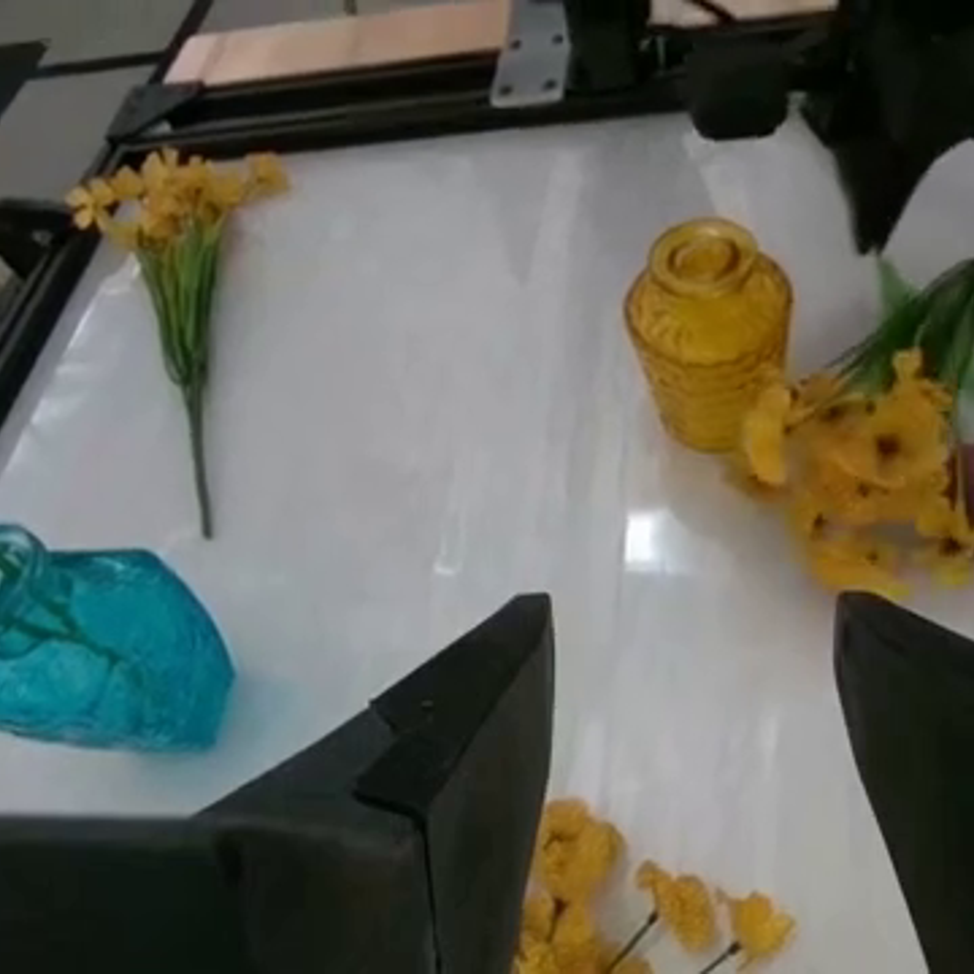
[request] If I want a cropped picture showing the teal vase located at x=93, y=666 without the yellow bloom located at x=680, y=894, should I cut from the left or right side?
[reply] right
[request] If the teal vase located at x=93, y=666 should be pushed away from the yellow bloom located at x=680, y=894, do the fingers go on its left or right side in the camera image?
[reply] right
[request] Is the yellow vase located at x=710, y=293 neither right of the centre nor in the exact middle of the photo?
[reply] no
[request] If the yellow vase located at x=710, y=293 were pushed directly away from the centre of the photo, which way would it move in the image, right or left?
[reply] right
